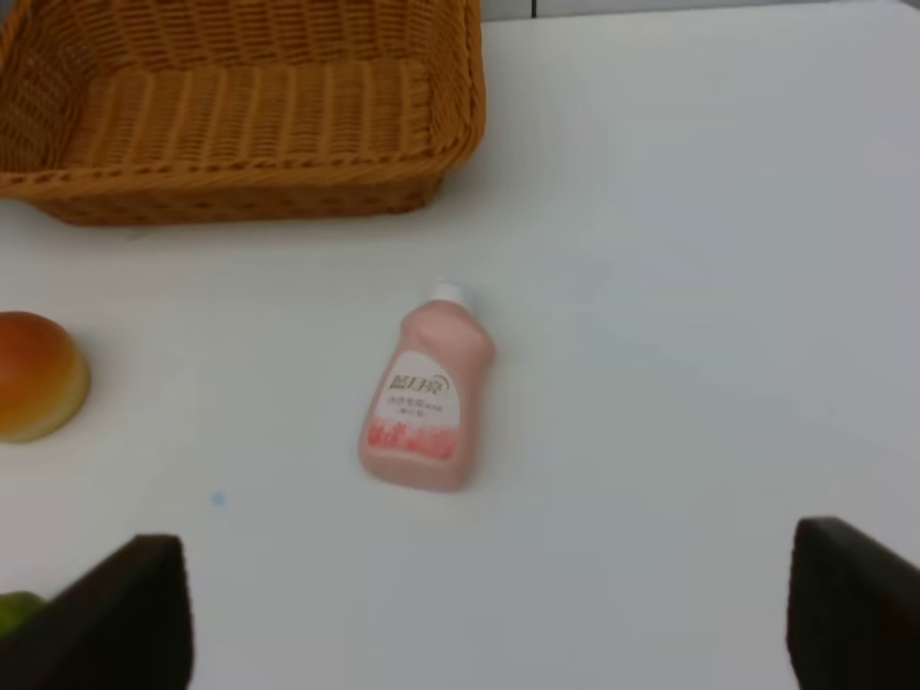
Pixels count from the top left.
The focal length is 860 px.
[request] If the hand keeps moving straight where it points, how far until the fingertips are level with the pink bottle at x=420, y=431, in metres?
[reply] 0.253 m
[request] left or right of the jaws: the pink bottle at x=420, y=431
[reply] left
